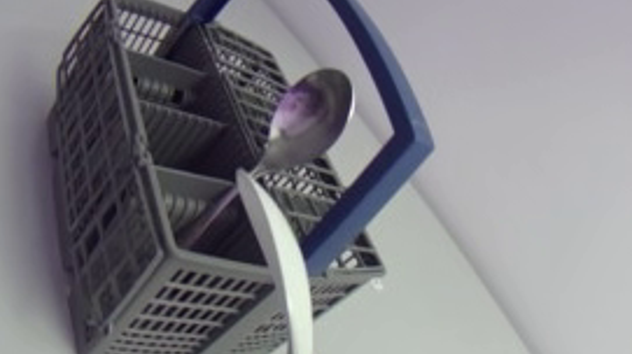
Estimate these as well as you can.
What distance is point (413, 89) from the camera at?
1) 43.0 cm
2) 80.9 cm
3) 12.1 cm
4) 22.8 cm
2) 80.9 cm
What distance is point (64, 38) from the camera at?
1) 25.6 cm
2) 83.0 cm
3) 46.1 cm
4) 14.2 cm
3) 46.1 cm
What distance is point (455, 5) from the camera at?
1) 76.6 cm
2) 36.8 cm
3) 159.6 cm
1) 76.6 cm
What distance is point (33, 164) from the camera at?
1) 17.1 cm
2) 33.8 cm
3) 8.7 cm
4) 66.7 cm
2) 33.8 cm
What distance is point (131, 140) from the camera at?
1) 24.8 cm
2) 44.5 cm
1) 24.8 cm
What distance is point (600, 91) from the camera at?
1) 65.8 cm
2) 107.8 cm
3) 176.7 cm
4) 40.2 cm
1) 65.8 cm
